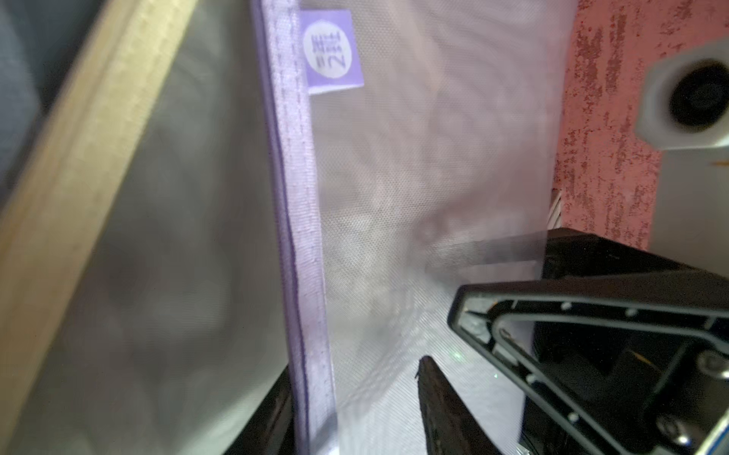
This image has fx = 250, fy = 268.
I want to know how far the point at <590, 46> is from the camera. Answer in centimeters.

I'd estimate 31.5 cm.

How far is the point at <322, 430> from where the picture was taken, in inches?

Maybe 3.1 in.

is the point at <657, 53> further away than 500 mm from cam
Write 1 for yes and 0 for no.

0

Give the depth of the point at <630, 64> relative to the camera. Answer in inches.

Close to 11.9 in.

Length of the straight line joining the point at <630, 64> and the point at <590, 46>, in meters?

Estimated: 0.047 m.

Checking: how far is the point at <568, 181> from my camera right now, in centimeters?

Its depth is about 41.1 cm.

